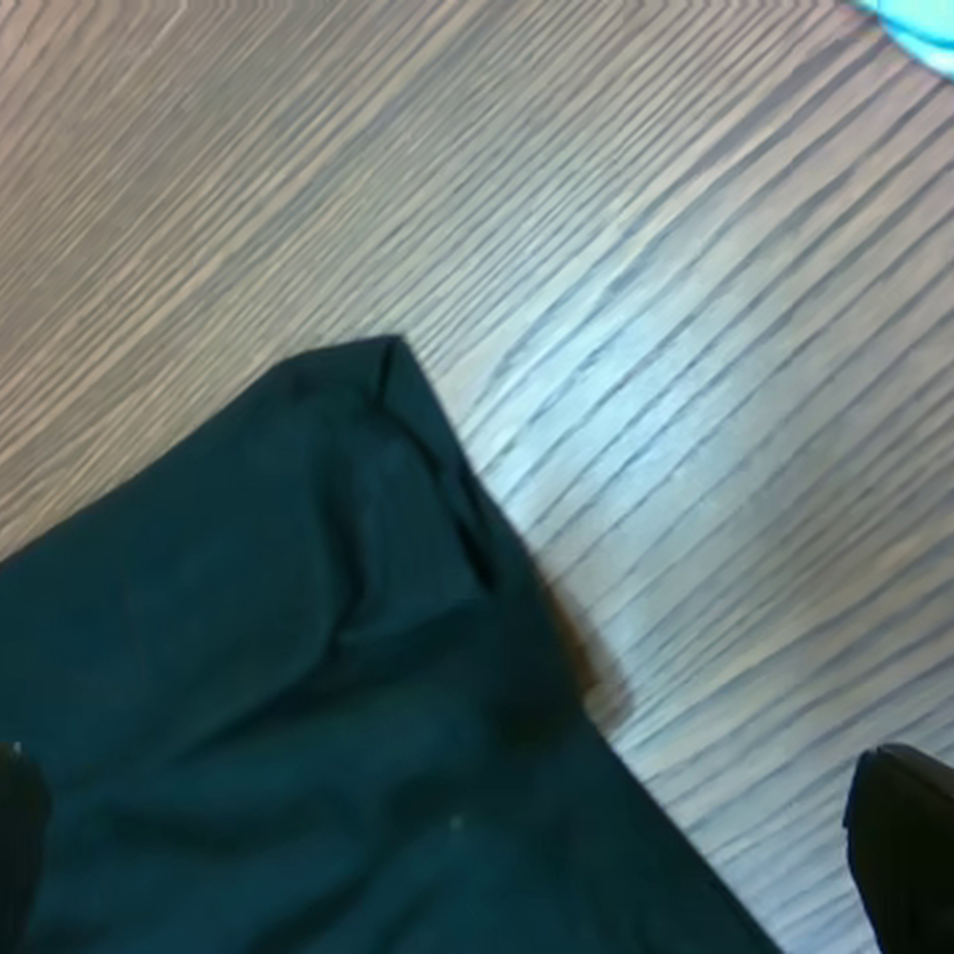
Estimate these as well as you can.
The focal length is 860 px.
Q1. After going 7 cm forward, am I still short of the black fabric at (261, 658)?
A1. Yes.

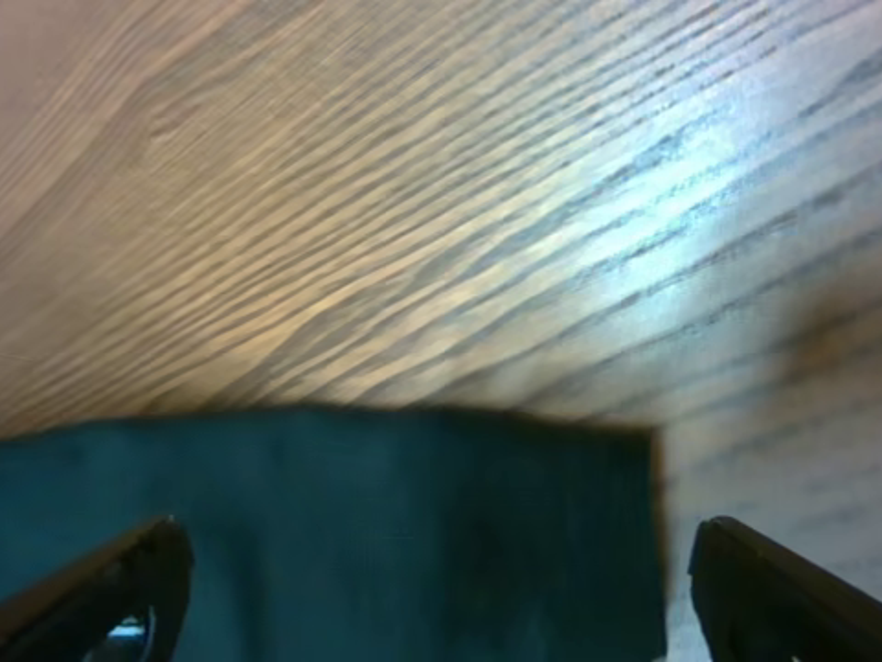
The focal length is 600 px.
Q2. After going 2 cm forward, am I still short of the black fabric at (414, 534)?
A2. Yes.

